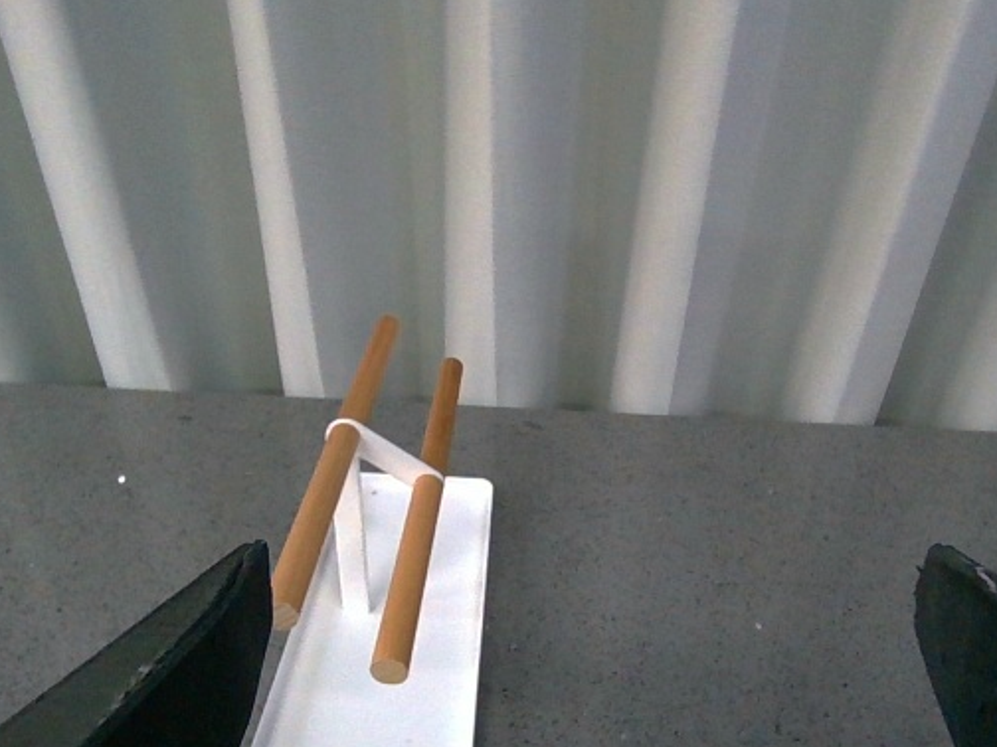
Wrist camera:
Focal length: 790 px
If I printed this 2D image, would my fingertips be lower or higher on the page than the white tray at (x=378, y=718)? higher
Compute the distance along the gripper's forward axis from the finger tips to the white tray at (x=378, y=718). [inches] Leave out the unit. 7.8
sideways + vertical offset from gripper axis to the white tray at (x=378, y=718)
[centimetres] left by 7.9, down by 27.5
